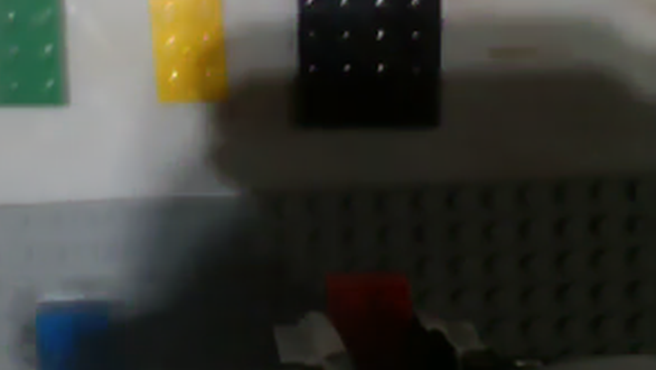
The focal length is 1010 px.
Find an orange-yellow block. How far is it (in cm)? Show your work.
Pixel: (186, 10)
Edge pixels: (152, 34), (223, 28)
Size in the image = √((223 − 152)² + (34 − 28)²) = 71 px
True size ≈ 1.6 cm
Depth = focal length × true size ÷ size in the image = 1010 × 1.6 ÷ 71 = 22.8 cm
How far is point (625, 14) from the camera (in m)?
0.228
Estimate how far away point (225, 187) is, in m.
0.235
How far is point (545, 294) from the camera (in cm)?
23.5
